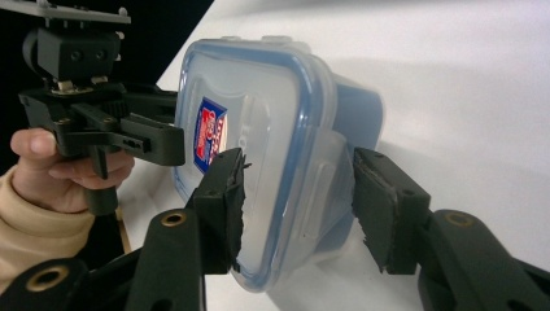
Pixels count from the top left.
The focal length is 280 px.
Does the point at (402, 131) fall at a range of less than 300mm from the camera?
Yes.
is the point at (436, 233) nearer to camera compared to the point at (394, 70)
Yes.
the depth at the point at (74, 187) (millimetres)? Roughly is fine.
255
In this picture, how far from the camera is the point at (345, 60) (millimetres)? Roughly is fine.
193
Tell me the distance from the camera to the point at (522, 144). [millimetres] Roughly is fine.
108
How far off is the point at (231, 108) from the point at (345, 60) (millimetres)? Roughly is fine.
103
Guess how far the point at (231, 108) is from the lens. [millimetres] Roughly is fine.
130
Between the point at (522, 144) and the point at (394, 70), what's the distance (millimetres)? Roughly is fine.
75
